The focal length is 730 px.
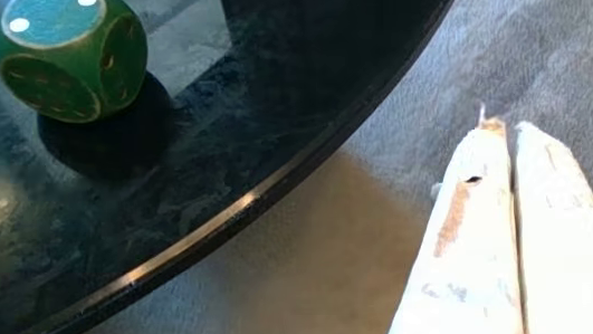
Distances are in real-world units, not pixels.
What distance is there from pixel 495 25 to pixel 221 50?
0.696 metres

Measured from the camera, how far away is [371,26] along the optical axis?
41.5 centimetres

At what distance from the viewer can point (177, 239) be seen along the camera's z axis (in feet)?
1.124

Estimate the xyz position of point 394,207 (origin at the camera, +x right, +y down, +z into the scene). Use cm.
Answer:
(11.8, 4.9, 85.6)

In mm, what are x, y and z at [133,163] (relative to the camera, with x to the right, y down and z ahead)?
(-76, -1, 371)

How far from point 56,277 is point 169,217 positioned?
5.3 cm

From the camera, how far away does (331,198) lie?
34.36 inches

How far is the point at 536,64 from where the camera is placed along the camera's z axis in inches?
38.01

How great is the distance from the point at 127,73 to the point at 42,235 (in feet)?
0.280

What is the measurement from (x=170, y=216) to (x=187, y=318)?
0.477 metres

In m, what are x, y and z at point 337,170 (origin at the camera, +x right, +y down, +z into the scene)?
(0.053, 0.005, 0.895)

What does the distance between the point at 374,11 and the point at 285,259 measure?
1.503 ft

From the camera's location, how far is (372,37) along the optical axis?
408 millimetres

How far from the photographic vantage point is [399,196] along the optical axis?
2.839ft

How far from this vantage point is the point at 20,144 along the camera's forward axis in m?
0.386

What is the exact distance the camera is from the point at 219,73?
0.403 metres

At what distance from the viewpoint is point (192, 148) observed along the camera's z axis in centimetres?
37.4
